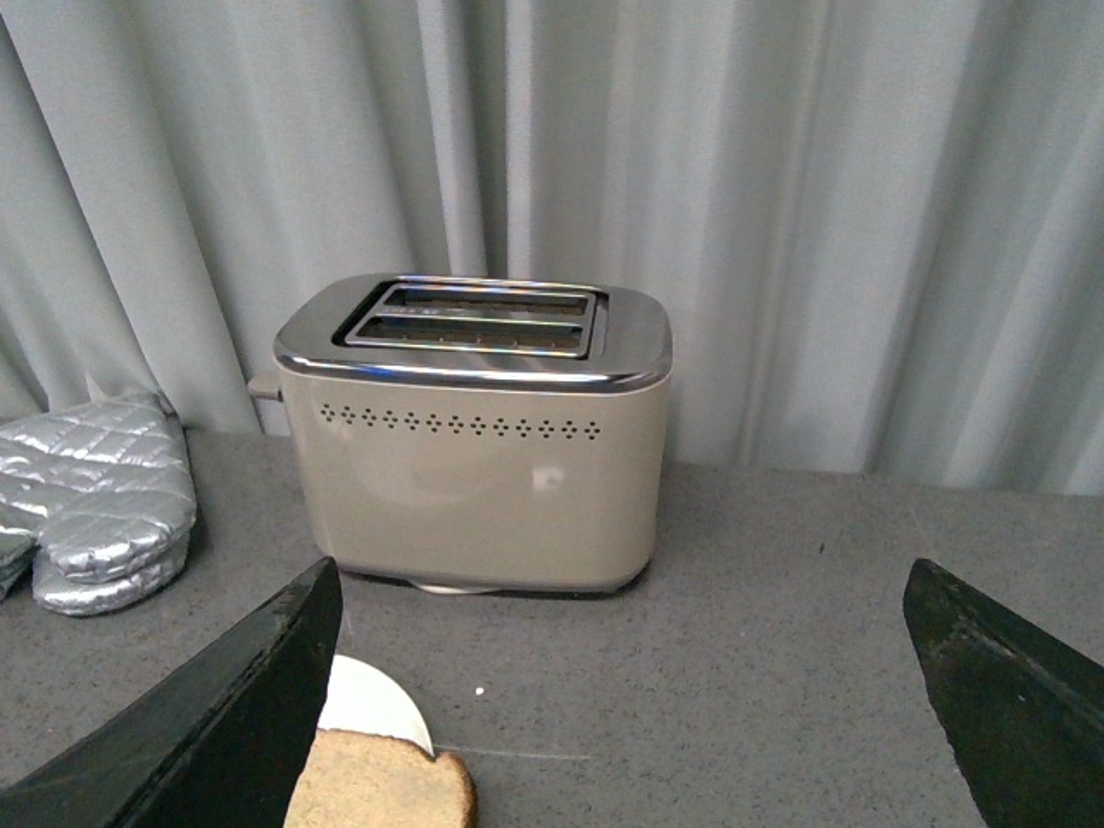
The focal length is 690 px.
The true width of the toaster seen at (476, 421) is 23.3 cm.
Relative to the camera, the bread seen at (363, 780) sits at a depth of 34.8 cm.
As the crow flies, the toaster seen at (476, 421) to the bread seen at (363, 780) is 19.8 cm.
